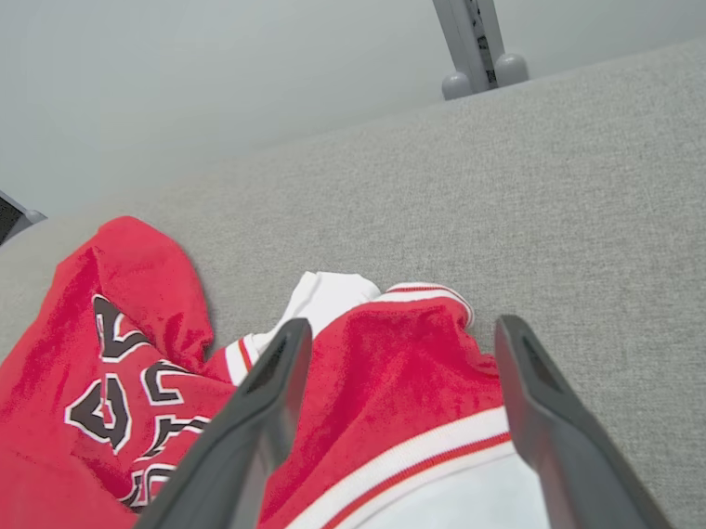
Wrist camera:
pixel (142,269) camera depth ... 31 cm
camera proximity the garment seen at (35,440) vs pixel (61,128) ... the garment seen at (35,440)
range delta pixel (297,37) minus pixel (327,238) ... 31 cm
pixel (49,73) camera depth ... 73 cm
deeper object, pixel (545,388) vs pixel (427,57) ... pixel (427,57)
line length the garment seen at (35,440) to pixel (327,238) ... 21 cm
pixel (61,128) distance from pixel (427,57) ... 65 cm
